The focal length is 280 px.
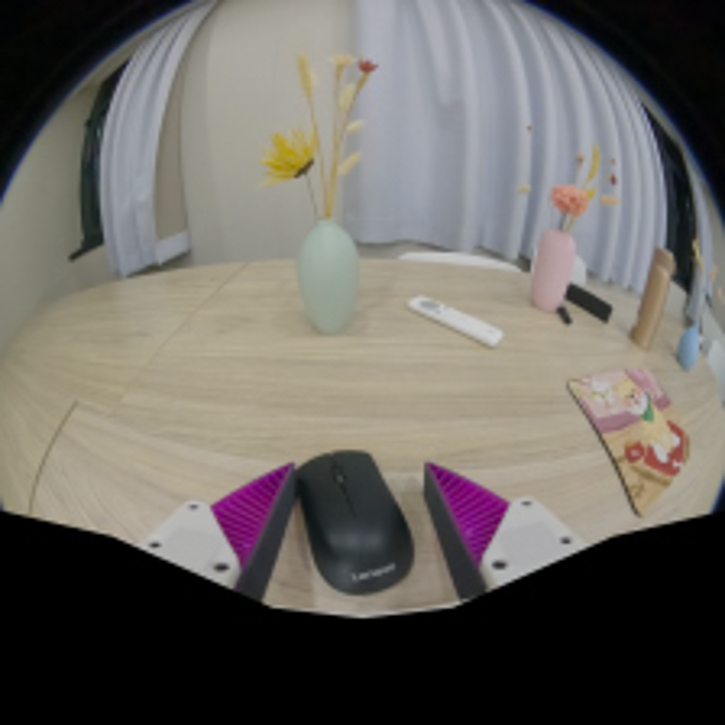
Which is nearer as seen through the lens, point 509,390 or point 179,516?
point 179,516

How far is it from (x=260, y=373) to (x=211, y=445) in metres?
0.099

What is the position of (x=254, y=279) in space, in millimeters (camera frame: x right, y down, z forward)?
(-212, -158, 508)

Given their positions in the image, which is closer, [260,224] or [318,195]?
[318,195]

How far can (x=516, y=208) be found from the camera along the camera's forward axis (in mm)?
747

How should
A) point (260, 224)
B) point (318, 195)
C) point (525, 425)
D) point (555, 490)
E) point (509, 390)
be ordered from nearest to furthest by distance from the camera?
point (555, 490)
point (525, 425)
point (509, 390)
point (318, 195)
point (260, 224)

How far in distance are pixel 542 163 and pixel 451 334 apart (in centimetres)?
90.9

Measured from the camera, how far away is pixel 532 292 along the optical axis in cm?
42.9

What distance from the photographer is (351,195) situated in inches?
32.95

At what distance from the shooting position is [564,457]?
197 millimetres

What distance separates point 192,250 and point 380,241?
2.524 ft

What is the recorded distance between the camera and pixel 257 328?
0.362m

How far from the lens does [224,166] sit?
29.76 inches

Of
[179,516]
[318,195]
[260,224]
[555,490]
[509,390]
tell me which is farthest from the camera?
[260,224]

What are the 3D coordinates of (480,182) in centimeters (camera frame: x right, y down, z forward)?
(37.1, -56.4, 70.4)

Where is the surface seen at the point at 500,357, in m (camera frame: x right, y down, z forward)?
(0.166, -0.005, 0.316)

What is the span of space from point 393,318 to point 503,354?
0.505 ft

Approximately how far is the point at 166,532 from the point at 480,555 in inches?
4.38

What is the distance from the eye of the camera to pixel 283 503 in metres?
0.123

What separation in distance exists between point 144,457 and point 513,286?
0.644 metres

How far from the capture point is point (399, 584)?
0.132 m

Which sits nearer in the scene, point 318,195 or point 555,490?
point 555,490

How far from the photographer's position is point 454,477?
0.433ft
